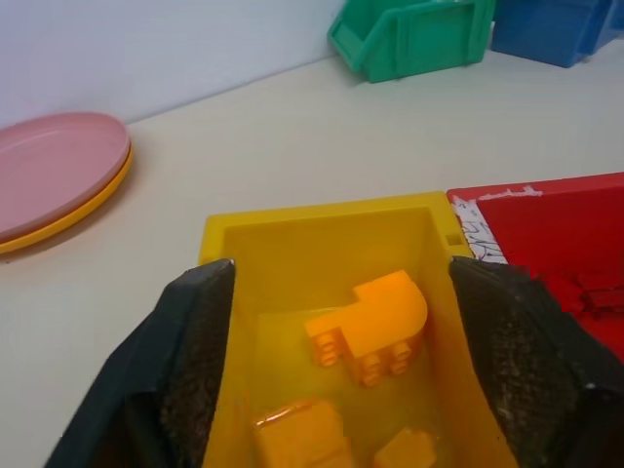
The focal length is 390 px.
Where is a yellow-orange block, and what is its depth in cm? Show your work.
Location: (410, 448)
Edge pixels: (383, 448), (434, 448)
Span in the image = 434 − 383 = 51 px
Physical span ≈ 2.2 cm
Distance = focal length × physical span ÷ span in the image = 390 × 2.2 ÷ 51 = 16.8 cm
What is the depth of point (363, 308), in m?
0.206
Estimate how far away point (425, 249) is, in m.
0.200
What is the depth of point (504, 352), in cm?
7.5
